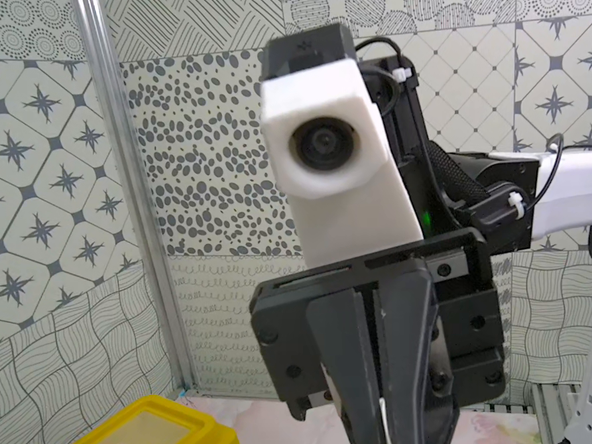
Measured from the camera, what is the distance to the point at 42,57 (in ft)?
2.677

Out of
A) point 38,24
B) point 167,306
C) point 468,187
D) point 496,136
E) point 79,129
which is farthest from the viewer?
point 167,306

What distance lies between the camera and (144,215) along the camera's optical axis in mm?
964

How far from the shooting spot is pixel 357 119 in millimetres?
136

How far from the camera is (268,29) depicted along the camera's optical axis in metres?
0.775

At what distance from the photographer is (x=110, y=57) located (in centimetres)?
89.9

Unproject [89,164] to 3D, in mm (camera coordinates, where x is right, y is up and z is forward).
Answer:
(-337, 87, 883)

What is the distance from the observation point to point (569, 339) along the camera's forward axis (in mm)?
718

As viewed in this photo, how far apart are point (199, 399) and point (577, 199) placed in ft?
2.740

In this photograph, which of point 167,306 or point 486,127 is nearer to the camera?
point 486,127

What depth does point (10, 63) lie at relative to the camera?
2.523 ft

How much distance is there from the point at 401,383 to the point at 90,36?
35.46 inches

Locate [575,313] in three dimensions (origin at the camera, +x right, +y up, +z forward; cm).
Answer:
(49.8, -15.3, 70.0)

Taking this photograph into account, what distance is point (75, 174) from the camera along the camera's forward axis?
0.853 metres

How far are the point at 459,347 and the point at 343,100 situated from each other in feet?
0.359

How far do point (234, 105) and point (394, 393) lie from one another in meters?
0.759

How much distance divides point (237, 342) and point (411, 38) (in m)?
0.660

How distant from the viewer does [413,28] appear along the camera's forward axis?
681 mm

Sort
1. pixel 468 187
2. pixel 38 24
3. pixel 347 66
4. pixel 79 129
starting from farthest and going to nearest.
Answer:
pixel 79 129, pixel 38 24, pixel 468 187, pixel 347 66

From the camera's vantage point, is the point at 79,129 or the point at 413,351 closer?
the point at 413,351

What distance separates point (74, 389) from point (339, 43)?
0.831 metres

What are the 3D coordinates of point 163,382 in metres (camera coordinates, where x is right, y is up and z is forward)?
(-0.264, -0.321, 1.015)

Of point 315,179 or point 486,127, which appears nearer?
point 315,179
